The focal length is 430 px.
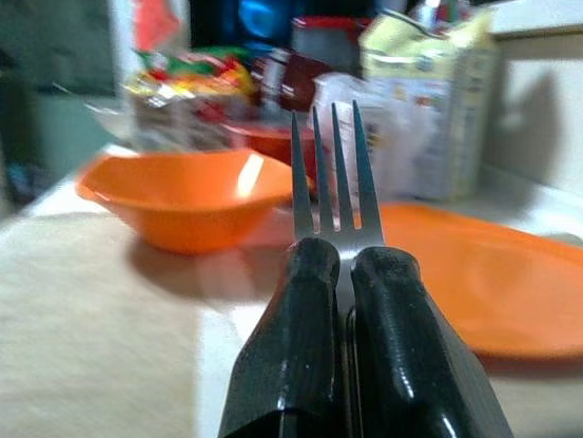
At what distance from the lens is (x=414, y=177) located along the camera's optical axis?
0.517 metres

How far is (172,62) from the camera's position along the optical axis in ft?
2.007

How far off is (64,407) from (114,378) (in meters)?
0.024

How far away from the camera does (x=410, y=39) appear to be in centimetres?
52.4

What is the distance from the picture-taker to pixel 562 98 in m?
0.469

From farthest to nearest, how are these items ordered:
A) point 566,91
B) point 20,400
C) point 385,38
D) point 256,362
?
point 385,38 > point 566,91 > point 20,400 > point 256,362

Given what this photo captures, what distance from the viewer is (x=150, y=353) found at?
230 mm

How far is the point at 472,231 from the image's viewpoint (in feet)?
1.281

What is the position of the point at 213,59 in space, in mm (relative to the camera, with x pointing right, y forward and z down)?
(-108, 600, -222)

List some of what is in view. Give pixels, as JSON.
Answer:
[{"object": "bowl", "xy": [186, 195]}, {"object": "fork", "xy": [342, 242]}]

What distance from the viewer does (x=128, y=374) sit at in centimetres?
21.3

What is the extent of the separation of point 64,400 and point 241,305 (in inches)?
4.43

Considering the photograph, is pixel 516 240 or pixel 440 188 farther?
pixel 440 188

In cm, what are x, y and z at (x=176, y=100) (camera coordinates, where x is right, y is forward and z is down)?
(-13.9, 52.3, -14.3)

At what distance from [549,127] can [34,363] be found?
54.2cm

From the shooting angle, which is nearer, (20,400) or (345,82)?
(20,400)

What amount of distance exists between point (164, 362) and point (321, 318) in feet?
0.589

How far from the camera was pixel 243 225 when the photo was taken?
1.106 feet
